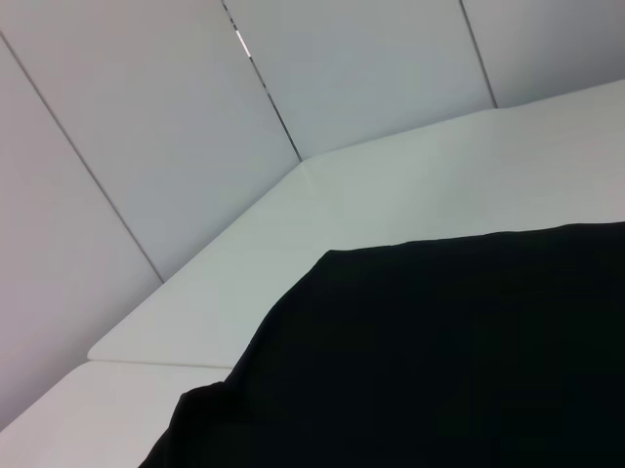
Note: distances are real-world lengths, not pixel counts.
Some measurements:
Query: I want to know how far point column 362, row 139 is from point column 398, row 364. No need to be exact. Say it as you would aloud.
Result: sixty-eight centimetres
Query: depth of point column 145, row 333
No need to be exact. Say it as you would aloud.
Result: seventy-seven centimetres
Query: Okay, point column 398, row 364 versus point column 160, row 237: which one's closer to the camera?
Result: point column 398, row 364
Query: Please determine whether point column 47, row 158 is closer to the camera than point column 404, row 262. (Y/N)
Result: N
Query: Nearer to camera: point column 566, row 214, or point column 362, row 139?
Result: point column 566, row 214
